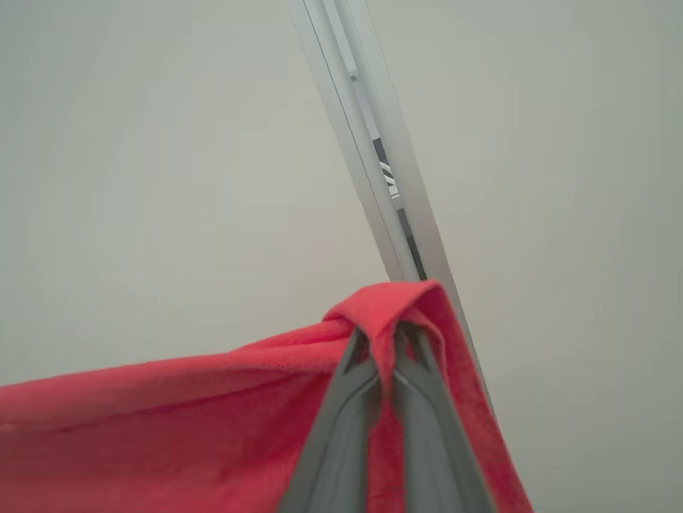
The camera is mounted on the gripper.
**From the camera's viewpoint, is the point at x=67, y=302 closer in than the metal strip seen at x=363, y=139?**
no

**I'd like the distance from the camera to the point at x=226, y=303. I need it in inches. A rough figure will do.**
22 inches

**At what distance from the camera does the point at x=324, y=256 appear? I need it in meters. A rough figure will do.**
0.48 meters

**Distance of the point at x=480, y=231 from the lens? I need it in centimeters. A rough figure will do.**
41 centimeters

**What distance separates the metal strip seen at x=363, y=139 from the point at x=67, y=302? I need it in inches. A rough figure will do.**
23 inches

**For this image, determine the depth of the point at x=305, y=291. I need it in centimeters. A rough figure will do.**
51 centimeters

